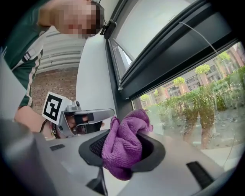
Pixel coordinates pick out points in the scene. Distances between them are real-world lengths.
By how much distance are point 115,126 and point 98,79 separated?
0.38m

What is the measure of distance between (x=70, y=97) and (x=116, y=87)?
1.43 metres

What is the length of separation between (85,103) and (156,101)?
1.327 ft

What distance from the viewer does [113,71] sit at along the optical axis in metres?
0.42

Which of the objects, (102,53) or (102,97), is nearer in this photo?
(102,97)

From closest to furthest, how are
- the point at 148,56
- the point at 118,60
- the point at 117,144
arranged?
the point at 117,144
the point at 148,56
the point at 118,60

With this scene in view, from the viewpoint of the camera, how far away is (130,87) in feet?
0.97

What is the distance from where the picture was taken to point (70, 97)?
1125mm

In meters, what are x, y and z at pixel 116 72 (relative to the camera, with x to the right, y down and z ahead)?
(-0.045, -0.195, 0.385)

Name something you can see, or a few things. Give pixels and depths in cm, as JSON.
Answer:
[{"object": "cloth", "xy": [124, 144], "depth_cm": 6.7}]

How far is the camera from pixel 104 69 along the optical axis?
0.43 metres

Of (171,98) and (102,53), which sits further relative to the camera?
(102,53)

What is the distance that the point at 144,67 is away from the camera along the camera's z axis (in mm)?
196

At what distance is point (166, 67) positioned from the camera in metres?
0.14

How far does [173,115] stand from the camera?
0.21m

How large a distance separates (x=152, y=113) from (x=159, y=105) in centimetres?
6.5

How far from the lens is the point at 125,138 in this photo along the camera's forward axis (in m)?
0.07

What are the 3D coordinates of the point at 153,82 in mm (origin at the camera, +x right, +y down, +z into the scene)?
(116, -65, 198)
